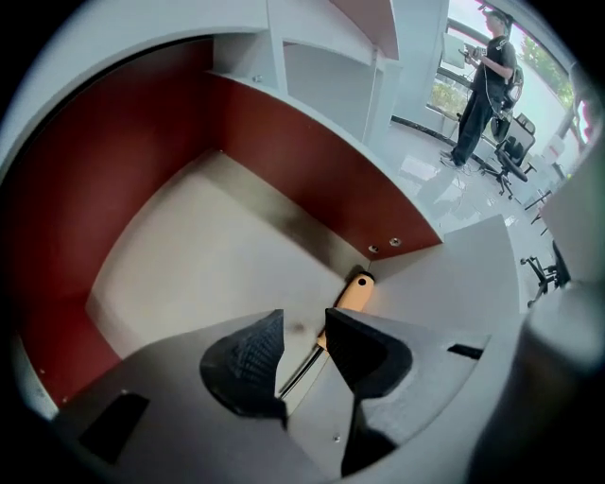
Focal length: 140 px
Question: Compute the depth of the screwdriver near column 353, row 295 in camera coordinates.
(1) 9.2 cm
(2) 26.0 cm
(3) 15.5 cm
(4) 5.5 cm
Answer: (3) 15.5 cm

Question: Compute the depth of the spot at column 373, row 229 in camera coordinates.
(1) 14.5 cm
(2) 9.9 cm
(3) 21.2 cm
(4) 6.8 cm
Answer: (1) 14.5 cm

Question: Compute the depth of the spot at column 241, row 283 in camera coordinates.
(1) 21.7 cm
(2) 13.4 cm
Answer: (2) 13.4 cm

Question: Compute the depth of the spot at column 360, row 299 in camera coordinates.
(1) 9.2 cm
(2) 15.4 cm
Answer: (2) 15.4 cm

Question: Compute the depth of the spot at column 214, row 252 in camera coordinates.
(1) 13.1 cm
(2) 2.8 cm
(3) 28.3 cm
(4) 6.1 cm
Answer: (1) 13.1 cm

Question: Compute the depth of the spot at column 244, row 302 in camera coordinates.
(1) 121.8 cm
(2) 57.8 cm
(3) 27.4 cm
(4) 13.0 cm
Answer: (4) 13.0 cm

